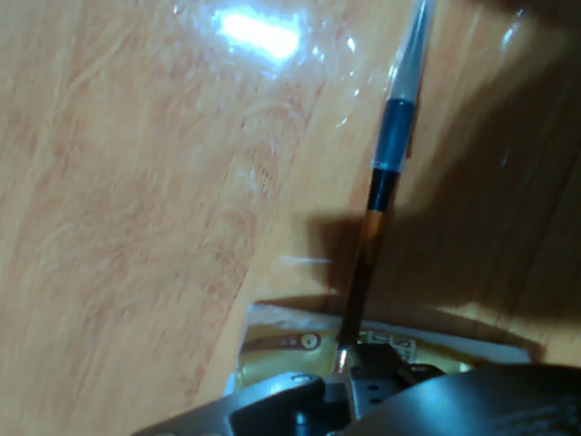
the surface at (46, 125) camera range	26.1cm
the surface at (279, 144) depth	25.1cm
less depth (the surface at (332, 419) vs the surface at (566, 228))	the surface at (332, 419)
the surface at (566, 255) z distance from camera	25.3cm
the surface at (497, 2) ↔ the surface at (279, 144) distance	9.6cm
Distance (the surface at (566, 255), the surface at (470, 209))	4.3cm
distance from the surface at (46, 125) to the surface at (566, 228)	22.0cm
